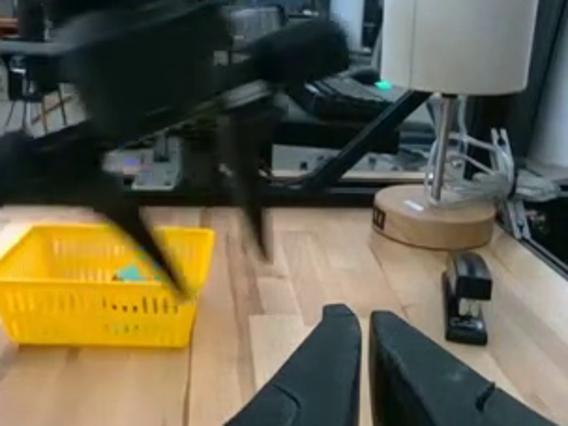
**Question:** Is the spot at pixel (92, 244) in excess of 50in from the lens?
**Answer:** No

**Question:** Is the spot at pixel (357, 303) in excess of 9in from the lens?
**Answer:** Yes

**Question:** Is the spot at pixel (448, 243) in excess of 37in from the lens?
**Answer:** No

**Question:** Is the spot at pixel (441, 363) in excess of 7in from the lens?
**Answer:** No

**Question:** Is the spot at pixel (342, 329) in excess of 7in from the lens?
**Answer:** No

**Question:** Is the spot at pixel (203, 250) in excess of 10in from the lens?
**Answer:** Yes

